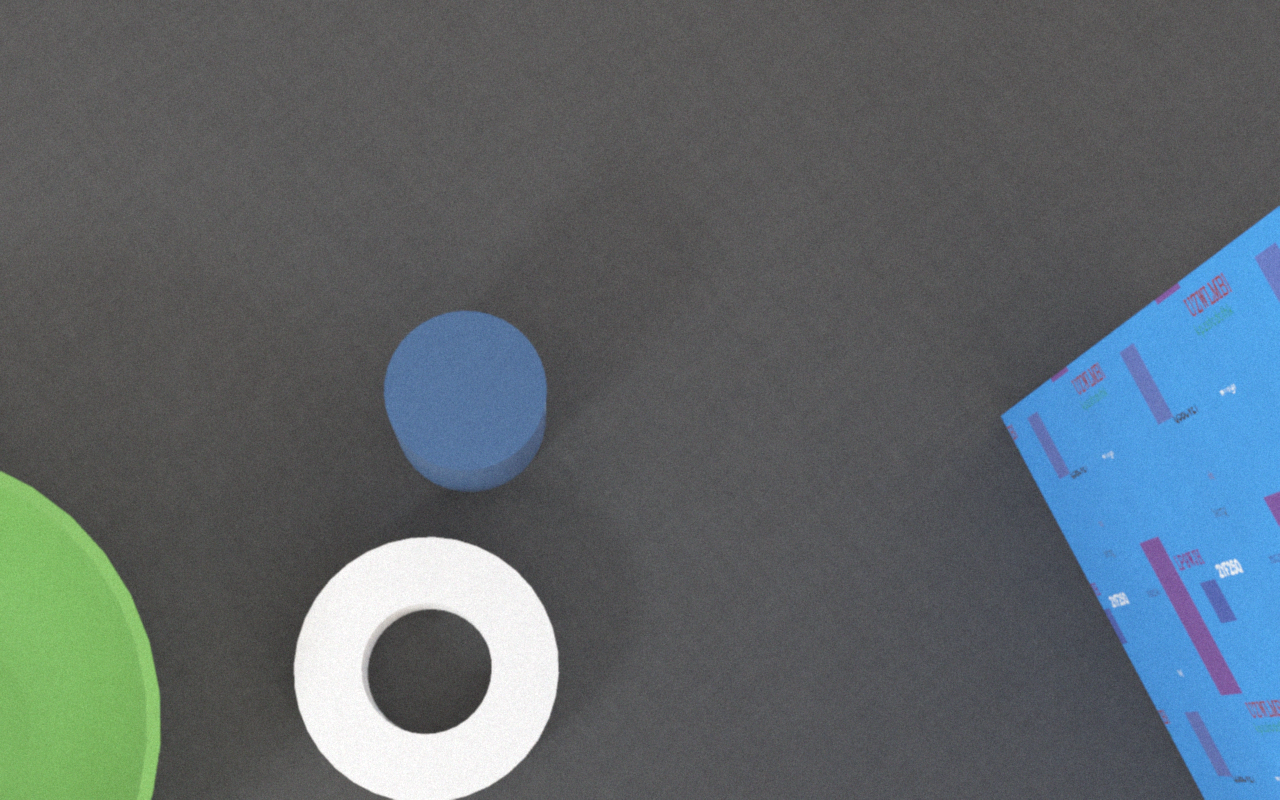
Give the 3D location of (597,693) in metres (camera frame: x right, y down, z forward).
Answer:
(-0.011, 0.075, 0.514)

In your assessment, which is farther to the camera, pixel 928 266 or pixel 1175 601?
pixel 928 266

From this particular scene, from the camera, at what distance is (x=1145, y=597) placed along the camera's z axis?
0.49 m

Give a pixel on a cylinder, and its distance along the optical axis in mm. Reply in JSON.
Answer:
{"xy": [467, 400], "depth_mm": 487}

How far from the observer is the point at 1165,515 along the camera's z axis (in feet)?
1.47

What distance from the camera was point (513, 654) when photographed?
496 mm

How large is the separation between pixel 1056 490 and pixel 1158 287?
67mm

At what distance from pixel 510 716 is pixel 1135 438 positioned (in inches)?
6.46

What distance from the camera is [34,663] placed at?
504mm

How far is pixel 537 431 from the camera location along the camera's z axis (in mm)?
493

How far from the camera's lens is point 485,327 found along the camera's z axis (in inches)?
19.31

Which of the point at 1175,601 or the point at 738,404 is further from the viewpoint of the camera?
the point at 738,404

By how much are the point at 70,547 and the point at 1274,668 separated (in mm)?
275

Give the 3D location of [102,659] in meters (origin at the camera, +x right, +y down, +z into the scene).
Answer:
(-0.131, 0.063, 0.492)

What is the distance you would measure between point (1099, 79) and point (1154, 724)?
174 mm

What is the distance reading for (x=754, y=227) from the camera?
21.20 inches

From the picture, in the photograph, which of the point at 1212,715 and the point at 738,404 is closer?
the point at 1212,715

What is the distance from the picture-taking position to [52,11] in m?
0.54
